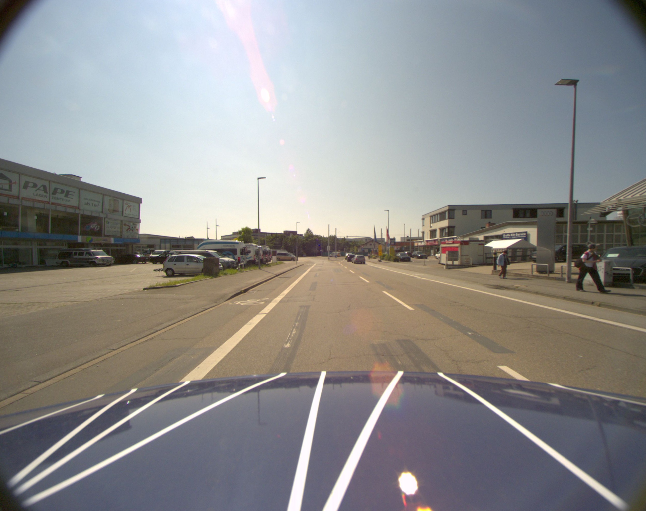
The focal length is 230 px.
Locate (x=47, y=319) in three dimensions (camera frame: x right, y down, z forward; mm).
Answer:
(-7367, 1624, 6038)

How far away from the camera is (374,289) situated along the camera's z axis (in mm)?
10414

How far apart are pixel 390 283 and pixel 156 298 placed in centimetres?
1059

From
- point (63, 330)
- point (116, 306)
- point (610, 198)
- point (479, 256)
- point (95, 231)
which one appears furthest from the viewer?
point (95, 231)

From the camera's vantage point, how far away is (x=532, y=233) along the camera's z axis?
2683 centimetres

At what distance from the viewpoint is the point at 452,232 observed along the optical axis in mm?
50689

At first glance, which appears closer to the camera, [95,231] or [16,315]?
[16,315]

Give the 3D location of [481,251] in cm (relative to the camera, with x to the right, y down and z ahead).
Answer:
(1603, -63, 2314)

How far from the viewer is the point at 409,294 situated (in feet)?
30.0

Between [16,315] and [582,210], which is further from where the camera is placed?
[582,210]

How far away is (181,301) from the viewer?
8152mm

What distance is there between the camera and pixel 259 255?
22.6 meters

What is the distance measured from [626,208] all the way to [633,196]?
175cm

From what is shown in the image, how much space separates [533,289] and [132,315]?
1510 cm

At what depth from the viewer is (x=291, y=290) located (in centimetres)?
1094

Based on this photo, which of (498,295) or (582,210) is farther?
(582,210)

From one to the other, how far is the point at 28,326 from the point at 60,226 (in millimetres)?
41513

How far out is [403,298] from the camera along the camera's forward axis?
27.1ft

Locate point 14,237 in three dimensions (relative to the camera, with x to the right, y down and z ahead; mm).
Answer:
(-31385, -2088, 22979)

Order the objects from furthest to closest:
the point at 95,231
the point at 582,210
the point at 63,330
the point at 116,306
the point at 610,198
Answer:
the point at 582,210
the point at 95,231
the point at 610,198
the point at 116,306
the point at 63,330

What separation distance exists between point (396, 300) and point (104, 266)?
35.9 metres

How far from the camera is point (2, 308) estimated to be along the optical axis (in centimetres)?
785

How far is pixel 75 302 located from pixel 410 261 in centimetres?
3661
